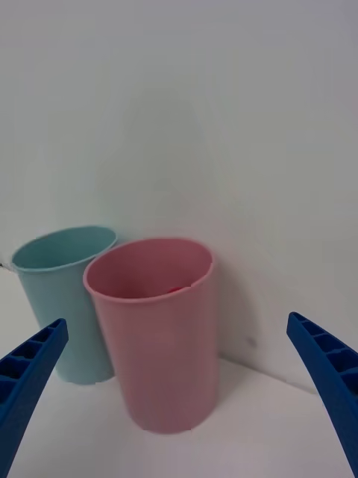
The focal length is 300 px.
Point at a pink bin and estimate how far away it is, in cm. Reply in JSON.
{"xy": [156, 343], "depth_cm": 32.7}
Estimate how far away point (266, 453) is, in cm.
35.4
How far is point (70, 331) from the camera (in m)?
0.43
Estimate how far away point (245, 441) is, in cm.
36.9
